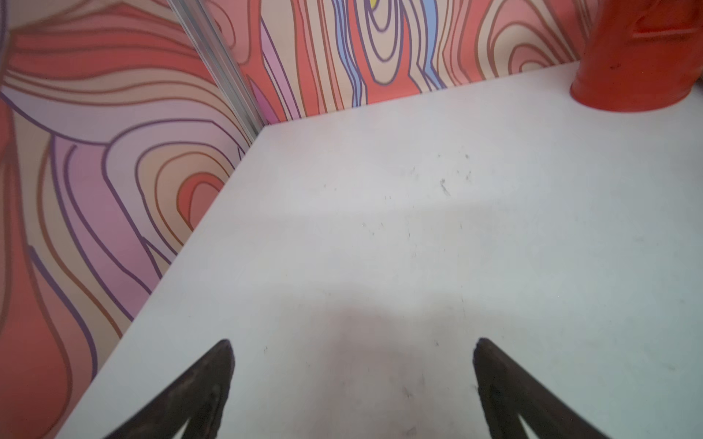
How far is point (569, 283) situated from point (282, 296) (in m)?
0.21

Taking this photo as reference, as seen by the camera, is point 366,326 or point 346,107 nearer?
point 366,326

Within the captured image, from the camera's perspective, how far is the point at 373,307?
0.19 metres

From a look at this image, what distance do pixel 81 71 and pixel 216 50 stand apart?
191 millimetres

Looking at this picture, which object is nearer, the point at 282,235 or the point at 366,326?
the point at 366,326

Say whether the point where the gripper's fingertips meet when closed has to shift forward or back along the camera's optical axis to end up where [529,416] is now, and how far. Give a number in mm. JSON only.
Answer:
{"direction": "back", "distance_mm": 28}

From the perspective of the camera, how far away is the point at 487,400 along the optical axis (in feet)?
0.28

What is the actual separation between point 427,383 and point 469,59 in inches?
16.23

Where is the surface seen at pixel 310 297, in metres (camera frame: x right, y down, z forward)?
(-0.037, 0.065, 0.208)

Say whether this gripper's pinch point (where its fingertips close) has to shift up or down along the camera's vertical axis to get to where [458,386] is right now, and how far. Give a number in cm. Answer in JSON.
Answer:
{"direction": "down", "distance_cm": 4.2}

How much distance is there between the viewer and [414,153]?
0.969 feet

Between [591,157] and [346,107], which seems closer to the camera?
[591,157]

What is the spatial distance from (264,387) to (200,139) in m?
0.36

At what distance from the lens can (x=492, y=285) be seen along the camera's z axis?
17.4cm

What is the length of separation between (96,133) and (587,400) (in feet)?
1.51

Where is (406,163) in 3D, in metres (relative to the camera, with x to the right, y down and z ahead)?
(0.061, -0.057, 0.288)

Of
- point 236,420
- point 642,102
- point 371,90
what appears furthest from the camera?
point 371,90

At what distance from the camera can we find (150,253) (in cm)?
30.7

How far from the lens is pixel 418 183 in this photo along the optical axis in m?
0.26

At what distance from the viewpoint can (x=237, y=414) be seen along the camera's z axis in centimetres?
16.6

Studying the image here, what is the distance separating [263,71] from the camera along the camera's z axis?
1.426 feet

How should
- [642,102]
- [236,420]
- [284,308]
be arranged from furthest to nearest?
[642,102]
[284,308]
[236,420]

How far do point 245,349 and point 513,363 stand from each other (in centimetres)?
18.7

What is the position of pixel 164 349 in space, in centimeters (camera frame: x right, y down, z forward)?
(-16.6, 10.9, 21.3)

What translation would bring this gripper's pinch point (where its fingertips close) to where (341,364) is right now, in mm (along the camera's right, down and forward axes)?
(-8, 44, 74)

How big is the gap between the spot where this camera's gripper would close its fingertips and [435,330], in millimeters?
93

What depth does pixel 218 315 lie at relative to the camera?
222mm
